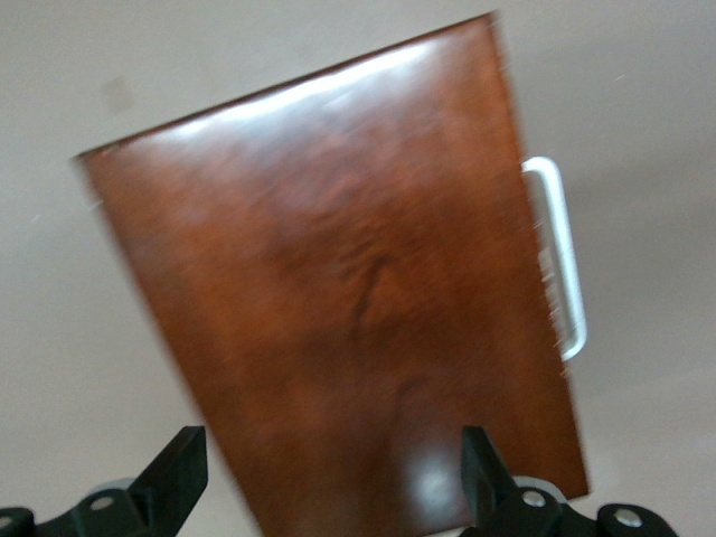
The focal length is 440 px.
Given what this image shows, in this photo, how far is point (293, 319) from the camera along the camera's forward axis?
0.284 metres

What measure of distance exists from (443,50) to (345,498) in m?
0.311

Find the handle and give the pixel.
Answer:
[558, 264]

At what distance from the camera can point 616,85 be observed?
0.436 m

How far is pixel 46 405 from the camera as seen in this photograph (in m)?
0.538

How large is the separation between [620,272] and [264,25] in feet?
1.531

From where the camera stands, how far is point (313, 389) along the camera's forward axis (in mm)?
298

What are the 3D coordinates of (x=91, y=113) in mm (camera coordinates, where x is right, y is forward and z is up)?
(-280, 445, 165)

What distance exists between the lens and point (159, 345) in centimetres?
51.8

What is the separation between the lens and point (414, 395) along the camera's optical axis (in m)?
0.299

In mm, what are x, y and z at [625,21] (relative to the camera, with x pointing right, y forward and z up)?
(257, 418, 245)

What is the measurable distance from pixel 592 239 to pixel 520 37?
22.8 cm

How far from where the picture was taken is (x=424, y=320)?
284mm

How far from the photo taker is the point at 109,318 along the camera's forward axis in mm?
507

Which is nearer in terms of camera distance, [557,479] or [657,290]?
[557,479]

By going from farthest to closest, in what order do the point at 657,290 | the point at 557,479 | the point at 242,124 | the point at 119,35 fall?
the point at 657,290
the point at 119,35
the point at 557,479
the point at 242,124

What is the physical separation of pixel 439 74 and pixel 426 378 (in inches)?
7.54
